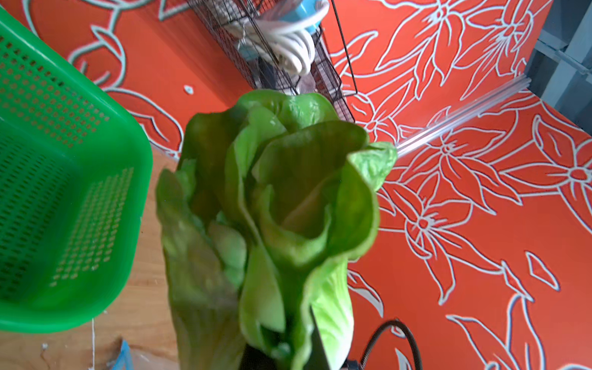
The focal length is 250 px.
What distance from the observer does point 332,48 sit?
510 mm

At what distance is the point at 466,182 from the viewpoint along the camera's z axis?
0.78m

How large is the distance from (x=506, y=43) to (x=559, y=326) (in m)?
0.66

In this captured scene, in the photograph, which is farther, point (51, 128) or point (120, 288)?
point (51, 128)

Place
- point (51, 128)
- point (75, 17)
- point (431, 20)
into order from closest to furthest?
point (51, 128) → point (75, 17) → point (431, 20)

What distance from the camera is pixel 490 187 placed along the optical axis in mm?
752

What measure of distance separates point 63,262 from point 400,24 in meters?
0.66

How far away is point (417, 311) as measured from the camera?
71.8 cm

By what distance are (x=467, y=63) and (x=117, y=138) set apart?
828 mm

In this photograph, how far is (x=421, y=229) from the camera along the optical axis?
2.577 feet

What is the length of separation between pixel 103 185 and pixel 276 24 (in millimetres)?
297

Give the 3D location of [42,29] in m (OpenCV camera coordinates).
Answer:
(-0.362, -0.209, 0.337)

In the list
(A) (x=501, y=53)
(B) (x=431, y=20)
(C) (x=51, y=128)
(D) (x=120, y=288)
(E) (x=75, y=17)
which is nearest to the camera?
(D) (x=120, y=288)

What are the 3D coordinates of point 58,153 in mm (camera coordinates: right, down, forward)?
(-321, -41, 330)

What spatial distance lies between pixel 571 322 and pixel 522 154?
0.40m

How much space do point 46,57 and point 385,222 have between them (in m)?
0.84

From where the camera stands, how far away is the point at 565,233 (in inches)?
25.56

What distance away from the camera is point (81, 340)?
279 mm

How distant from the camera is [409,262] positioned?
76.8 centimetres

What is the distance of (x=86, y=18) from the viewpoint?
1.125ft

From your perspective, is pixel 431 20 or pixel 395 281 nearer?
pixel 431 20

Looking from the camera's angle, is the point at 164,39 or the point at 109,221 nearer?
the point at 109,221

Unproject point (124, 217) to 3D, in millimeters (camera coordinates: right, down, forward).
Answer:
(-194, 34, 284)
